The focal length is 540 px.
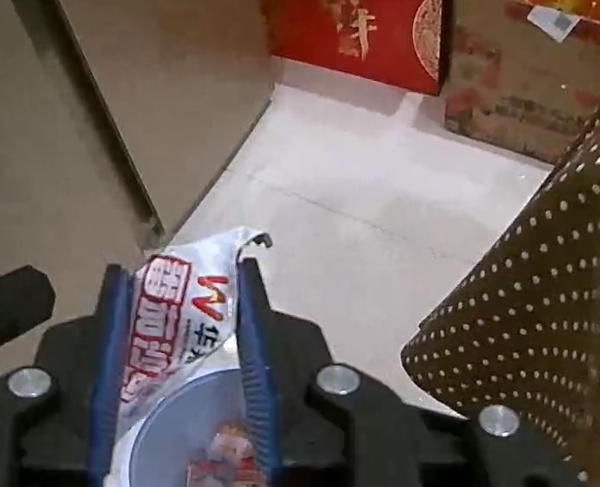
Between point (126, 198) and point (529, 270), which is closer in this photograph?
point (529, 270)

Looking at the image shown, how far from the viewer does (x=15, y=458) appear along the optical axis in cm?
6.1

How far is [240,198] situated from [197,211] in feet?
0.300

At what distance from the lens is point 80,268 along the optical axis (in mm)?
829

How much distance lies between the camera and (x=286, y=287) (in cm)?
95.8

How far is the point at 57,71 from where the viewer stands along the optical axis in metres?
0.655

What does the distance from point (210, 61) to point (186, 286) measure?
2.888 feet

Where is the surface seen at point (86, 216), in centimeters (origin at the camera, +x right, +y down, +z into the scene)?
(-33.1, -3.8, 79.2)

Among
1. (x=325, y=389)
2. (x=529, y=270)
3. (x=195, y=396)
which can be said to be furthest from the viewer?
(x=195, y=396)

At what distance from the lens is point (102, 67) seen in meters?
0.690

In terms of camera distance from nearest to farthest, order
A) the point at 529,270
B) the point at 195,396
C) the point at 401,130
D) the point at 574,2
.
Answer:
the point at 529,270 < the point at 195,396 < the point at 574,2 < the point at 401,130

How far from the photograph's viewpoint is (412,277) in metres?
0.944

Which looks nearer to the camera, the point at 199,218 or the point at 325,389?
the point at 325,389

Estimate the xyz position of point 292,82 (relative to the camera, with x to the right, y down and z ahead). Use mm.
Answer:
(-13, -384, 1248)

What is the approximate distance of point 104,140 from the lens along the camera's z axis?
0.788 m

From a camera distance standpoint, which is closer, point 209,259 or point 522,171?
point 209,259

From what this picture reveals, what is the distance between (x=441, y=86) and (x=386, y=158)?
24.0 centimetres

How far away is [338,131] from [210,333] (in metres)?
1.058

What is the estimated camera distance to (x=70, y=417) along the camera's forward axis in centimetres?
7.3

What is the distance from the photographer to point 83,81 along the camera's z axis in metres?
0.708

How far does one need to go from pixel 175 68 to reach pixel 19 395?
853 millimetres

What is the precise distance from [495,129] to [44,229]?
0.868 m

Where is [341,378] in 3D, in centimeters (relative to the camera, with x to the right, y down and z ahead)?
(0.7, 2.2, 8.6)
